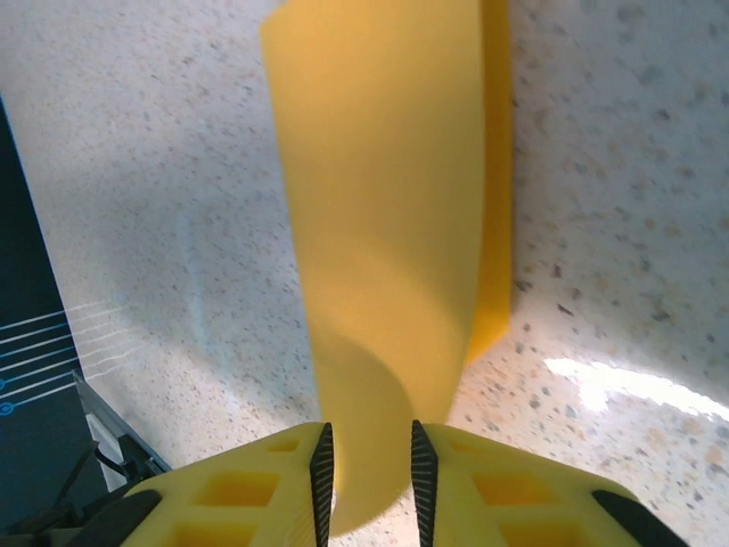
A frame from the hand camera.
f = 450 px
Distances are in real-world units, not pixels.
pixel (261, 331) / pixel (589, 328) distance: 159 mm
range offset pixel (287, 119) behind pixel (589, 328): 56 mm
pixel (248, 145) distance to camera: 190 mm
more distant: pixel (67, 63) or pixel (261, 331): pixel (67, 63)
distance from camera to pixel (128, 226): 323 mm
